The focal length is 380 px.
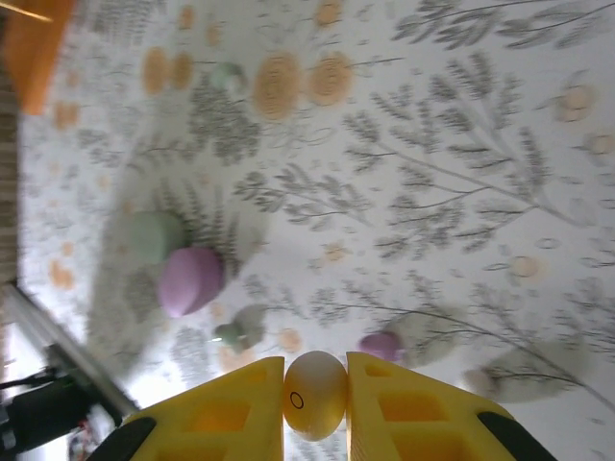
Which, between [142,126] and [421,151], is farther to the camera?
[142,126]

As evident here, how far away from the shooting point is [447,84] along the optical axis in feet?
0.566

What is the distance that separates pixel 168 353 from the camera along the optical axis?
0.336 m

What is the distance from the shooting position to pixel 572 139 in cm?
14.5

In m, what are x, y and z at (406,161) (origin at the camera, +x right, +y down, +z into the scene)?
(0.048, -0.034, 0.187)

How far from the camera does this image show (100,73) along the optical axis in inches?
15.06

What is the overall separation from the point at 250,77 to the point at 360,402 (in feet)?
0.761

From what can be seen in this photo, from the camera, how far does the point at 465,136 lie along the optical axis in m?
0.169

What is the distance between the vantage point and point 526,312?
0.521 ft

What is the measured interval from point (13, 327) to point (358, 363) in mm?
766

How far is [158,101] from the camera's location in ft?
1.050

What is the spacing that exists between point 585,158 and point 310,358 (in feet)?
0.436

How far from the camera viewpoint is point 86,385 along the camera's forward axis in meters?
0.446

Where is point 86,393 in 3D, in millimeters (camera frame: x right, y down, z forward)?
(-266, 193, 440)

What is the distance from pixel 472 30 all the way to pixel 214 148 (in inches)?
7.25

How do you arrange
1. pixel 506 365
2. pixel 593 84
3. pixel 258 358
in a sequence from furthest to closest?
1. pixel 258 358
2. pixel 506 365
3. pixel 593 84

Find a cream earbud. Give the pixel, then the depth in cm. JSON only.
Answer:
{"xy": [314, 392], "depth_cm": 8.1}

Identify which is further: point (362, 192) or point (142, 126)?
point (142, 126)

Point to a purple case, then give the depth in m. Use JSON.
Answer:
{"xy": [189, 280], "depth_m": 0.263}
